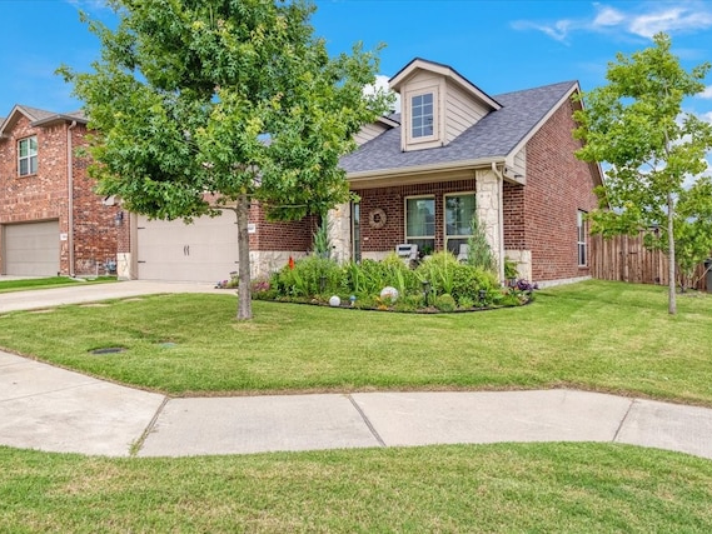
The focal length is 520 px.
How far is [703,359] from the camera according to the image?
601cm

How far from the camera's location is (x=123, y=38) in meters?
7.67

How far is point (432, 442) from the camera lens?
3571 mm

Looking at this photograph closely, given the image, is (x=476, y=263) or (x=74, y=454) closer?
(x=74, y=454)

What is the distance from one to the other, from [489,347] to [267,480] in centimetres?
422

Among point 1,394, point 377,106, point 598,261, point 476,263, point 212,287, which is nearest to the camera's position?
point 1,394

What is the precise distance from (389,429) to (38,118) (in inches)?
867

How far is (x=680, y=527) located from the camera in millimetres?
2456

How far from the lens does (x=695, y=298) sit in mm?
12243

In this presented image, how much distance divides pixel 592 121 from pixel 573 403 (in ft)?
23.5

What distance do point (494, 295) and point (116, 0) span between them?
8090 mm

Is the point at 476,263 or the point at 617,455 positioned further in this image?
the point at 476,263

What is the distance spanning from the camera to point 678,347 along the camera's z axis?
6647 mm

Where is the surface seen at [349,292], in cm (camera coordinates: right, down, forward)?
(-13, 52, 1084)

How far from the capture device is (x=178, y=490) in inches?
107

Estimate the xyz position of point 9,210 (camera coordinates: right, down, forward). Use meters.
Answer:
(-14.61, -2.38, 21.60)

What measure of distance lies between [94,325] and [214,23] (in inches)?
193

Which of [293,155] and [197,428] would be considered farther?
[293,155]

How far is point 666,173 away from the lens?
367 inches

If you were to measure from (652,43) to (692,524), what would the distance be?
9.60 meters

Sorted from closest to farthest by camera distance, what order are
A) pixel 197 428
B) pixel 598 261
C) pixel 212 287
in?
pixel 197 428
pixel 212 287
pixel 598 261

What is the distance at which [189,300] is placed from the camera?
11.0m

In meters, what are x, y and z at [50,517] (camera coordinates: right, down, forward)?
(-1.45, 1.19, 2.43)
